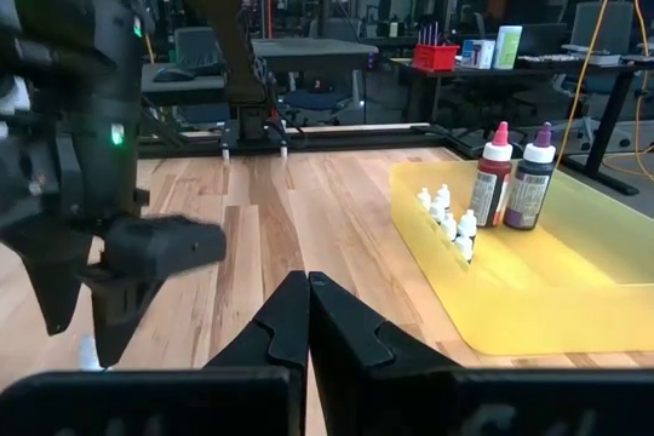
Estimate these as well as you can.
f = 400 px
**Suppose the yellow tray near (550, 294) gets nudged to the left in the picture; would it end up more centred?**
Yes.

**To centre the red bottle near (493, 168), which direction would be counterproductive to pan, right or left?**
Left.

